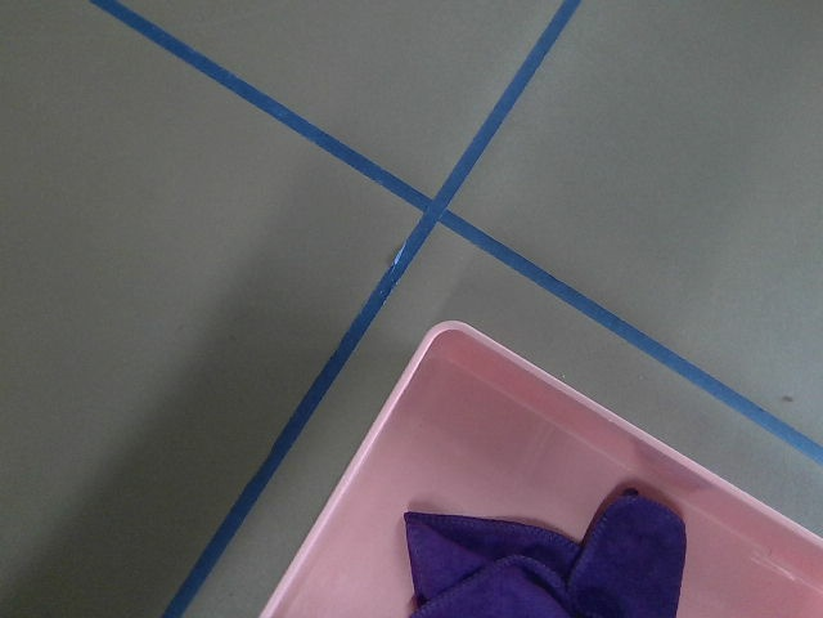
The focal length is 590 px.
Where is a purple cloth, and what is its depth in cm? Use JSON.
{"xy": [476, 567], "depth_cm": 34.7}
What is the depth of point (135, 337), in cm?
37.2
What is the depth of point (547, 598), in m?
0.337
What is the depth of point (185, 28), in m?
0.397
